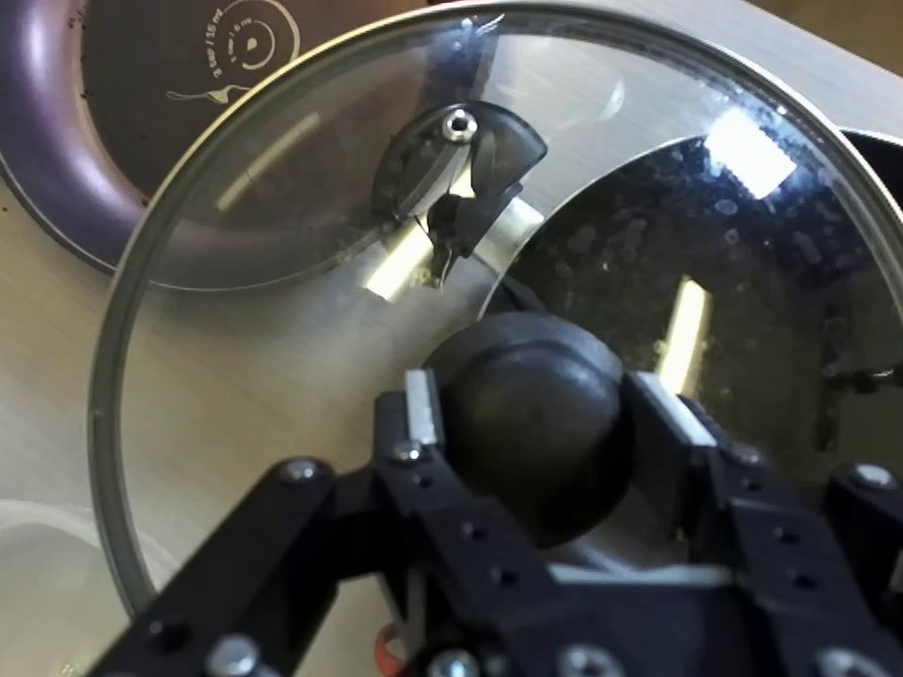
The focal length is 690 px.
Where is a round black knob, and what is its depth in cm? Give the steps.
Position in the image: (536, 423)
Endpoints: (511, 311), (566, 541)
Size in the image = √((566 − 511)² + (541 − 311)²) = 236 px
Real size ≈ 5.6 cm
Depth = focal length × real size / size in the image = 690 × 5.6 / 236 = 16.4 cm
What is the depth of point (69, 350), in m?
0.460
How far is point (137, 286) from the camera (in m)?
0.213
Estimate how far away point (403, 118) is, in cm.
22.8
